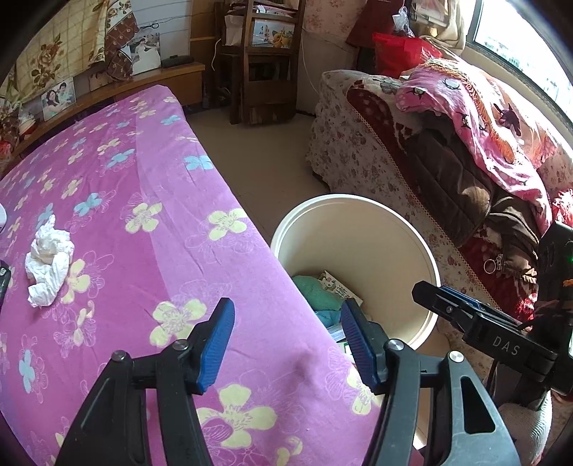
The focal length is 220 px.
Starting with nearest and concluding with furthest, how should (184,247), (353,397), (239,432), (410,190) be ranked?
(239,432) → (353,397) → (184,247) → (410,190)

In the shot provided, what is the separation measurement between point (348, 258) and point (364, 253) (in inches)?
1.69

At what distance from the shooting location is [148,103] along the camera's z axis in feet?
1.135

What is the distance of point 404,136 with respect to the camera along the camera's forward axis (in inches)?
18.20

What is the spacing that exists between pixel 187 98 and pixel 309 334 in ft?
4.628

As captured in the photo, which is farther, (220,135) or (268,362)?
(220,135)

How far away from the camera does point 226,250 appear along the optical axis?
0.543 ft

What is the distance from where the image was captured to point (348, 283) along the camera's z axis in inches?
19.77

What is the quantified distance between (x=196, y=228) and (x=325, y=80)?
0.729 m

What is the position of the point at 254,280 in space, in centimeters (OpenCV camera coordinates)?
(-2.3, 2.4, 15.4)

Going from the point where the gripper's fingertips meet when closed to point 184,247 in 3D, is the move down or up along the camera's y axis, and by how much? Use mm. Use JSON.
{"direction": "up", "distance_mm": 34}

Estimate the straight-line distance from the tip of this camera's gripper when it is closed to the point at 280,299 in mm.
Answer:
19

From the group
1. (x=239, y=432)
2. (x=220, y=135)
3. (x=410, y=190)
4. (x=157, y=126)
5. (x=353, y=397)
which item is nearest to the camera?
(x=239, y=432)

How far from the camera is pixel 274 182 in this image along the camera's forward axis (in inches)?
35.15

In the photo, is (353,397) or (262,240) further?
(262,240)

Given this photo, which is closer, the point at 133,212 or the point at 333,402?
the point at 333,402

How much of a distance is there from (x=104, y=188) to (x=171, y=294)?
17.4cm

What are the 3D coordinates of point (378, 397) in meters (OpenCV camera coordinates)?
(0.063, 0.104, 0.116)

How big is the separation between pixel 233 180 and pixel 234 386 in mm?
861

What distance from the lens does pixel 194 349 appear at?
74 millimetres

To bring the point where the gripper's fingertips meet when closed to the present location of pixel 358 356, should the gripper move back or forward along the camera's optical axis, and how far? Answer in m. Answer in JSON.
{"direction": "back", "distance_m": 0.047}

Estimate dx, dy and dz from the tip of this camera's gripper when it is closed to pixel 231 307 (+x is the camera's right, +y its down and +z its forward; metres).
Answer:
(-0.030, -0.002, -0.016)

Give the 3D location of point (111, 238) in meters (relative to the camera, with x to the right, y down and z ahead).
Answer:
(-0.158, -0.007, 0.153)

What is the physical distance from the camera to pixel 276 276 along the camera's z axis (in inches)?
6.30

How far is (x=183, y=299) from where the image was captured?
137mm

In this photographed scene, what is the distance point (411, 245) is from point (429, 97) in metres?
0.340

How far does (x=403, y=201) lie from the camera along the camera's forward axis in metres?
0.544
